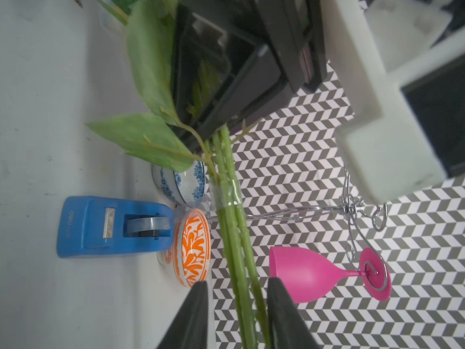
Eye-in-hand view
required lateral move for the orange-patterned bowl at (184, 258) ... left
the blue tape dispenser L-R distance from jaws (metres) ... left by 0.12
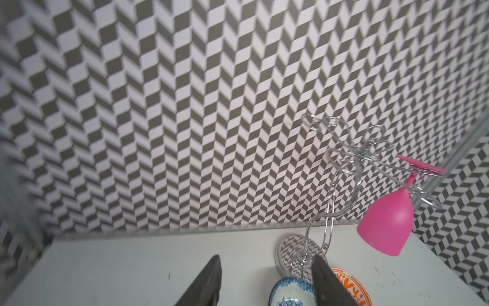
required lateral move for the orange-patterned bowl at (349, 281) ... right
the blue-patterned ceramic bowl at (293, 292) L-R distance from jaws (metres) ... right by 0.07
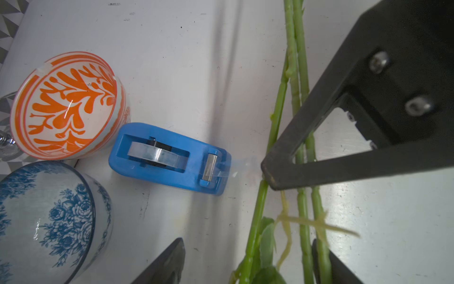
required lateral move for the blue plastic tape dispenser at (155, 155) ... left
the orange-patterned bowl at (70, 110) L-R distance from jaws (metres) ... left by 0.21
